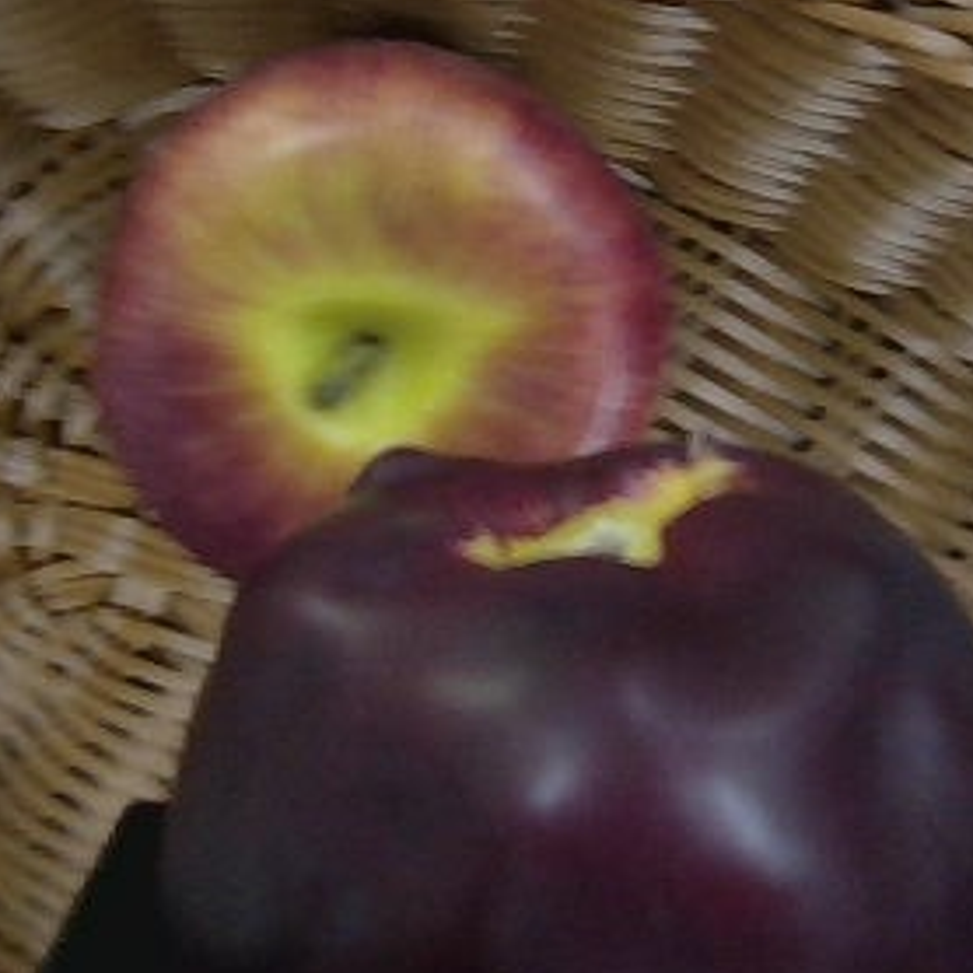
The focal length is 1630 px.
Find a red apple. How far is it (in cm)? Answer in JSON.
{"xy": [376, 302], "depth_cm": 19.5}
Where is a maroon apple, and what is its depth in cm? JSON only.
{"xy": [652, 827], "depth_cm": 13.2}
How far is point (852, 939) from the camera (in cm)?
13.1
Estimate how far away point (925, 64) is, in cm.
20.7
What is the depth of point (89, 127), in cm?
25.4
